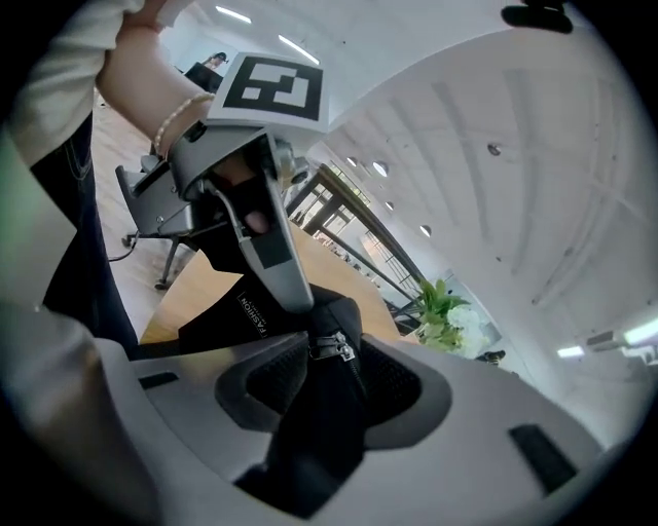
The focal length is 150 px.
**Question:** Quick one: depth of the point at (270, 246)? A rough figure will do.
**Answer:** 10 cm.

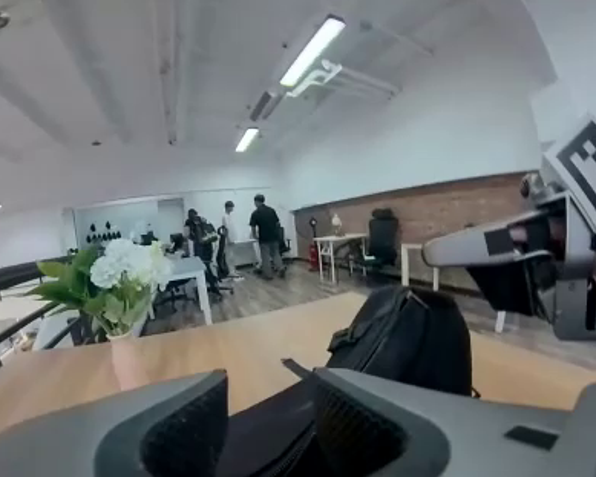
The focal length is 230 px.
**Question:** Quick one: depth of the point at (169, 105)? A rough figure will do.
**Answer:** 336 cm.

